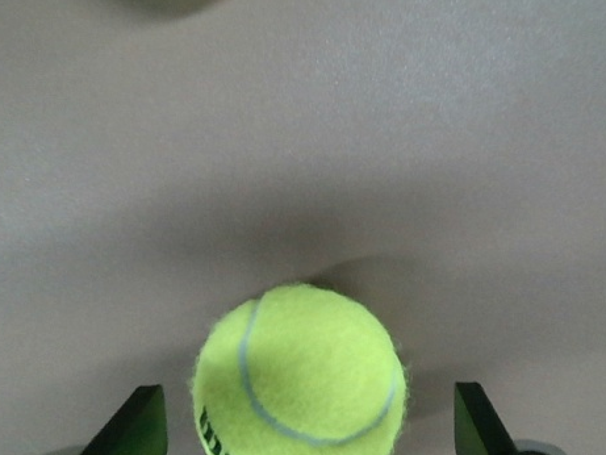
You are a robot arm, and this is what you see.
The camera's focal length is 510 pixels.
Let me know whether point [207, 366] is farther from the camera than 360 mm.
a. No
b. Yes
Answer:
a
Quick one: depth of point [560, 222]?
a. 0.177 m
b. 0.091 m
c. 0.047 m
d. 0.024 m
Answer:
a
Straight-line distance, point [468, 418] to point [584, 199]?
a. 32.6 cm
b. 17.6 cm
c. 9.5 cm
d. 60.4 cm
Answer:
c
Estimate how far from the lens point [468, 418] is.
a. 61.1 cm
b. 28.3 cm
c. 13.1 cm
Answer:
c
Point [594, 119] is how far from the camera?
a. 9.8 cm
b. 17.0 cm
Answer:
b
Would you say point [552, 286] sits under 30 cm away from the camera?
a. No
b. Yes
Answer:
b
